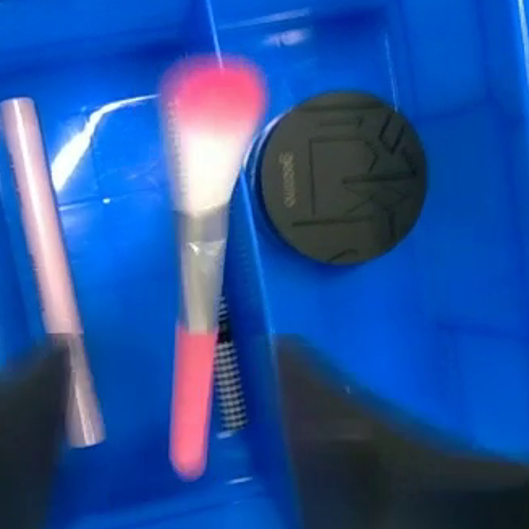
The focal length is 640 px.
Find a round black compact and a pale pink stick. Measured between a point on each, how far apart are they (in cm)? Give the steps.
Round black compact: pixel (340, 177), depth ≈ 22.3 cm
Pale pink stick: pixel (52, 269), depth ≈ 23.3 cm
Offset in the image plane ≈ 10.8 cm
Depth offset = 23.3 - 22.3 = 1.0 cm
Straight-line distance = √(offset in the image plane² + depth offset²) = √(10.8² + 1.0²) = 10.8 cm
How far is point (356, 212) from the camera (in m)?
0.23
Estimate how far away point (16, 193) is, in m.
0.24
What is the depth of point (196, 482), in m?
0.26
